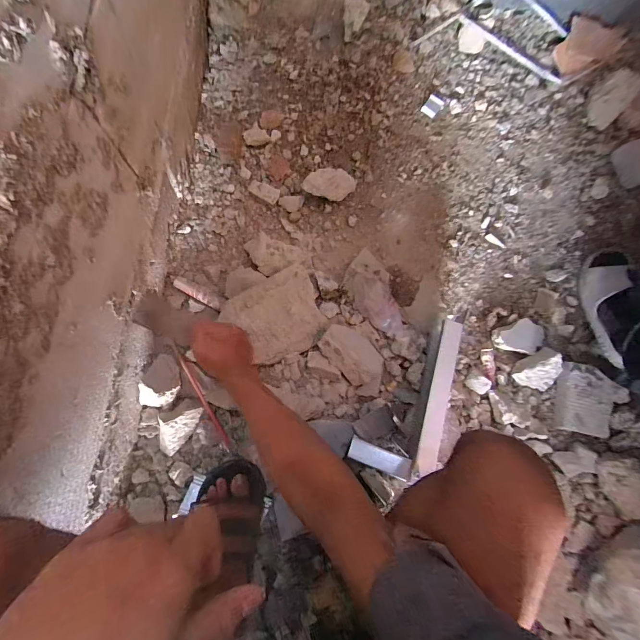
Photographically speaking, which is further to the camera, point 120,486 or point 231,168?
point 231,168

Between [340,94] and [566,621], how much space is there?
1.13m

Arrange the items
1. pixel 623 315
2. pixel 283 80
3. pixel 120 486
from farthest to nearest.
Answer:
pixel 283 80 → pixel 623 315 → pixel 120 486

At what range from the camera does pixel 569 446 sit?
0.69 metres

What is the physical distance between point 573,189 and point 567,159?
3.16 inches

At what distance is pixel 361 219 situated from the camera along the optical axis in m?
0.75

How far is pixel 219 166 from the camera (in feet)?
2.39

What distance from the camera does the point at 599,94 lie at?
0.82 meters

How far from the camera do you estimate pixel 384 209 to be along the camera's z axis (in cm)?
76.2

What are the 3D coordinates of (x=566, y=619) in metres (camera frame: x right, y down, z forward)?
(0.438, 0.531, 0.608)

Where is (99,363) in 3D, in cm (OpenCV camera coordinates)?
(-29.0, 5.6, 44.9)

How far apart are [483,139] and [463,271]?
0.34 metres

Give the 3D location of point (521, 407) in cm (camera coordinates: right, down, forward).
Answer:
(39.8, 17.3, 67.7)

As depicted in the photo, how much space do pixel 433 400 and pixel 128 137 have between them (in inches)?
23.48

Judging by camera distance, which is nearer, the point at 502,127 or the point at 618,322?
the point at 618,322

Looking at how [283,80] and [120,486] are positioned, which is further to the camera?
[283,80]

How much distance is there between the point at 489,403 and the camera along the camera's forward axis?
2.243ft

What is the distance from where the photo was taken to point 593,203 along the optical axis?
32.25 inches

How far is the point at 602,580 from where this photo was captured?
59.9cm

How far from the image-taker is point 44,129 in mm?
309

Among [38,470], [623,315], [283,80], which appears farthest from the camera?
[283,80]

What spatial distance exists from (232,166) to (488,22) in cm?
71.9

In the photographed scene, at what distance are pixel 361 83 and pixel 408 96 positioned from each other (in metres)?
0.12
